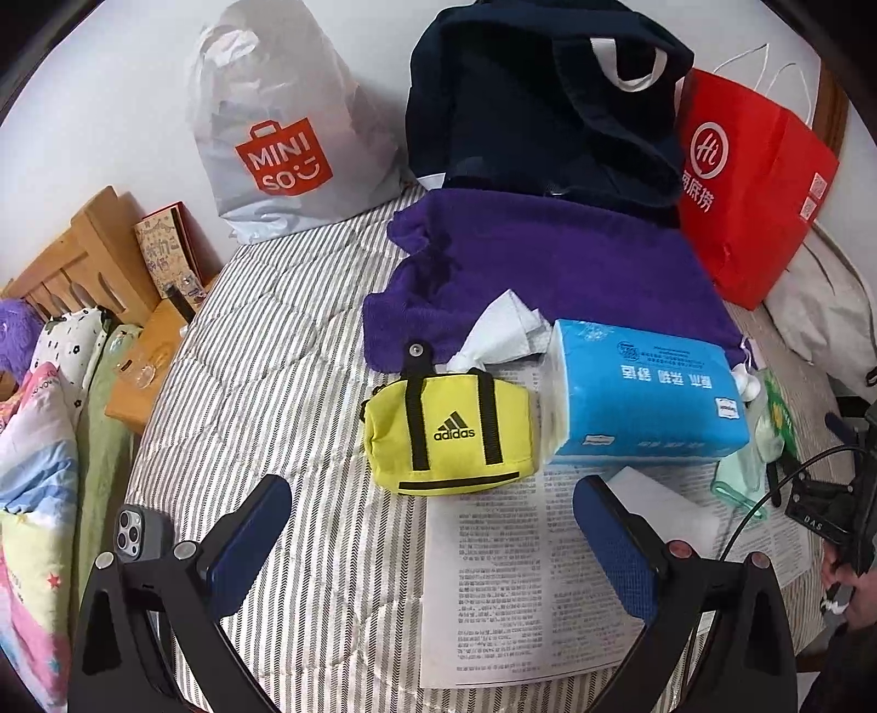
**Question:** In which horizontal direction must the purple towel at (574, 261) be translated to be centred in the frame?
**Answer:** left

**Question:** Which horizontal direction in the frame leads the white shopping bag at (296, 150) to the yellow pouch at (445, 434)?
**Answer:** right

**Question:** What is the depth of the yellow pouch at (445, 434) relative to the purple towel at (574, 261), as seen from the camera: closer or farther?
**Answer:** closer

